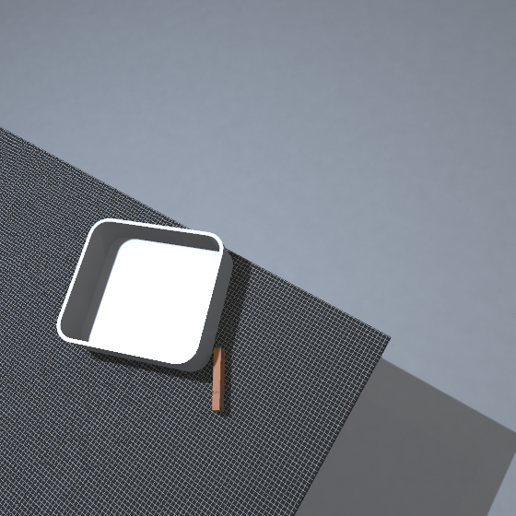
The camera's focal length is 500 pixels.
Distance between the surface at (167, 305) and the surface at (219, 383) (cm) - 24.7 centimetres
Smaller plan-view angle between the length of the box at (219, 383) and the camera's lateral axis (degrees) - 90 deg
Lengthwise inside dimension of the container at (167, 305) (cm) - 33.1 centimetres
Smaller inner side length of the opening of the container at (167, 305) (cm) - 29.6 centimetres
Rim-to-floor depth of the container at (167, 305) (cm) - 9.9 centimetres
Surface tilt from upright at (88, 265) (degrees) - 0 deg
